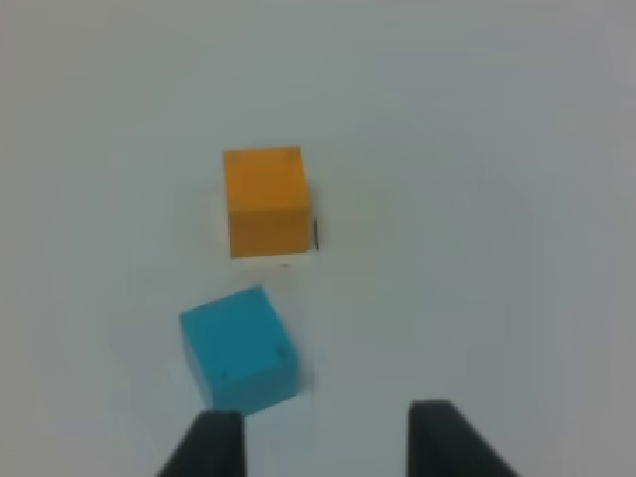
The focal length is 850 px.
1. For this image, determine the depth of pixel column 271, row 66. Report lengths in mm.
approx. 536 mm
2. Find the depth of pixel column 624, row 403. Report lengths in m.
approx. 0.404 m
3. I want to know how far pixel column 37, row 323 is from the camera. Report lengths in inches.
approx. 16.1 in
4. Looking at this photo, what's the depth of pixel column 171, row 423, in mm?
approx. 382 mm
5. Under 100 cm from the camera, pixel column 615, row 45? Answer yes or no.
yes
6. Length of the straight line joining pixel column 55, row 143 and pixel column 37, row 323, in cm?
approx. 12.1 cm
